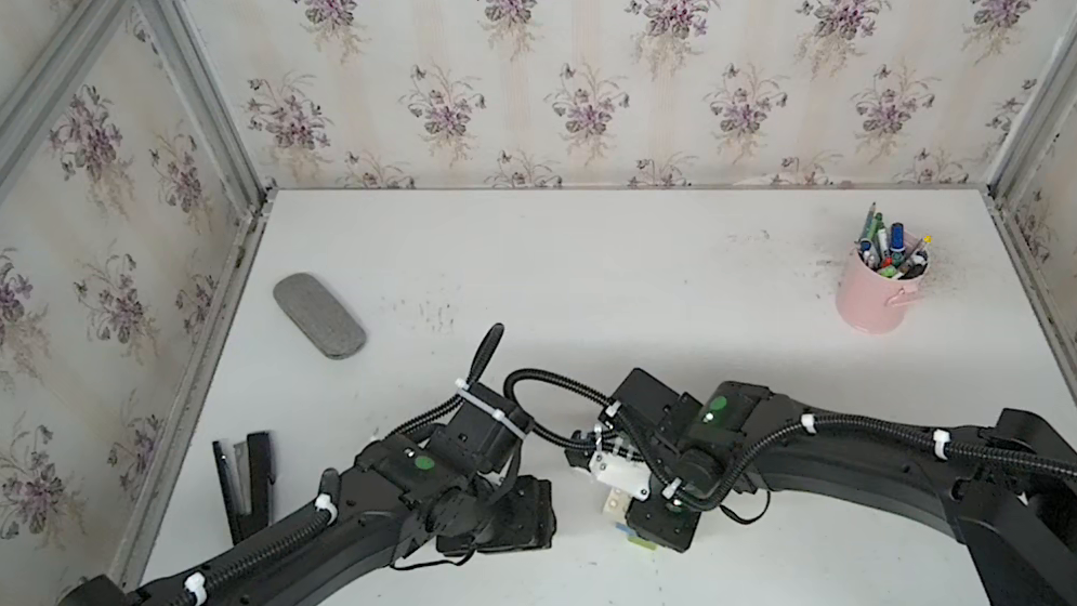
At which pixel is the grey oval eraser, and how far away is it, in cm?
(302, 298), 105.0 cm
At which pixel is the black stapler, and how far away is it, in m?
(245, 466), 0.903 m
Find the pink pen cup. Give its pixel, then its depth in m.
(877, 284), 0.983 m
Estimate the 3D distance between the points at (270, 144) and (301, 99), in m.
0.103
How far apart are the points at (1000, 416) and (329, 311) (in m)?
0.818
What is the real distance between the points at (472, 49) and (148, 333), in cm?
55.1
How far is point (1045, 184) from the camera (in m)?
1.185
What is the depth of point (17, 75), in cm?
77.5
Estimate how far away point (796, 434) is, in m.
0.580
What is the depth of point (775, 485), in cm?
59.3
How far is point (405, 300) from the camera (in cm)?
108.1
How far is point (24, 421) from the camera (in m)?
0.784
